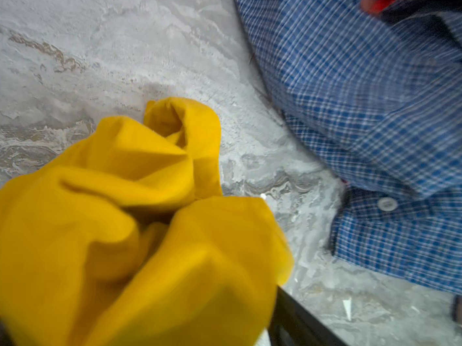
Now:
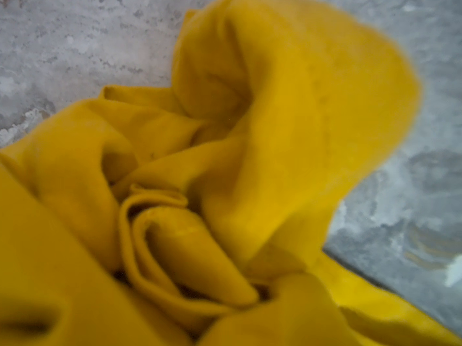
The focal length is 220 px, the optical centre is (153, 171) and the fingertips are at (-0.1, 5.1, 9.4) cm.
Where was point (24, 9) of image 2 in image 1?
[82, 74]
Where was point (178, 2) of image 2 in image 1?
[157, 87]
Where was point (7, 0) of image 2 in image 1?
[73, 68]
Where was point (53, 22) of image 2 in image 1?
[97, 83]
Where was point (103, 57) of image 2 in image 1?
[122, 102]
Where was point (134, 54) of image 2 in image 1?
[136, 103]
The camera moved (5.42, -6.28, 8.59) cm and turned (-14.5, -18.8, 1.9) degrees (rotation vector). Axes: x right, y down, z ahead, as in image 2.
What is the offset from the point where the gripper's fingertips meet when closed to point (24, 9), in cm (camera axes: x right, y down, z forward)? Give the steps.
In image 1: (82, 74)
Lens distortion: small
Without the rotation = (82, 74) rotated by (14.5, 18.8, -1.9) degrees = (147, 7)
Parallax in x = 147 - 24 = 123 px
Pixels from centre = 147 - 153 = -6 px
Depth = (focal length × move right - pixels from centre × move ahead) / parallax = (220 × 5.42 - (-6) × 8.59) / 123 = (1192.4 - (-51.54)) / 123 = 1243.94 / 123 = 10.1 cm
Right of the camera ≈ -5.9 cm
Down from the camera ≈ -7.0 cm
Offset = (right, down, depth) - fingertips = (-5.9, -7.0, 10.1) - (-0.1, 5.1, 9.4) = (-5.8, -12.1, 0.7) cm
Between the fingers? no
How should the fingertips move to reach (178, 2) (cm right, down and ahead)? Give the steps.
In image 1: (157, 87)
Lens distortion: small
Without the rotation = (157, 87) rotated by (14.5, 18.8, -1.9) degrees = (235, 4)
Parallax in x = 235 - 178 = 57 px
Pixels from centre = 235 - 153 = 82 px
Depth = (focal length × move right - pixels from centre × move ahead) / parallax = (220 × 5.42 - 82 × 8.59) / 57 = (1192.4 - 704.38) / 57 = 488.02 / 57 = 8.6 cm
Right of the camera ≈ 1.0 cm
Down from the camera ≈ -6.2 cm
Offset = (right, down, depth) - fingertips = (1.0, -6.2, 8.6) - (-0.1, 5.1, 9.4) = (1.1, -11.3, -0.8) cm
Between the fingers? no
